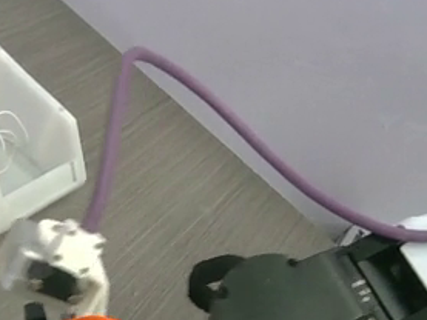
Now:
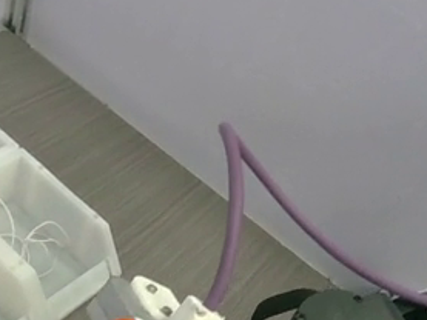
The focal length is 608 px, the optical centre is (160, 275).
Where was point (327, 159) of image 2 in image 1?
[310, 78]
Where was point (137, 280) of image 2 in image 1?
moved
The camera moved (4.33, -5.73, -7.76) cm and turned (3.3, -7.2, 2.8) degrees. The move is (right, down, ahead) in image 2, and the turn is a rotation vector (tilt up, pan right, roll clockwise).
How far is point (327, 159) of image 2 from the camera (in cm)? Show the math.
Match in image 1: (310, 78)
Lens distortion: small
With the camera's turn undone = (310, 78) rotated by (-3.3, 7.2, -2.8) degrees = (381, 100)
Parallax in y = 100 − 159 = -59 px
Pixels from centre = 100 − 275 = -175 px
Depth = (focal length × move down − pixels from centre × move ahead) ÷ parallax = (608 × (-5.73) − (-175) × (-7.76)) ÷ (-59) = (-3483.84 − 1358) ÷ (-59) = -4841.84 ÷ (-59) = 82.1 cm
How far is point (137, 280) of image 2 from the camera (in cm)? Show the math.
Match in image 1: it moved, so can't triangulate
Depth ≈ 29.8 cm
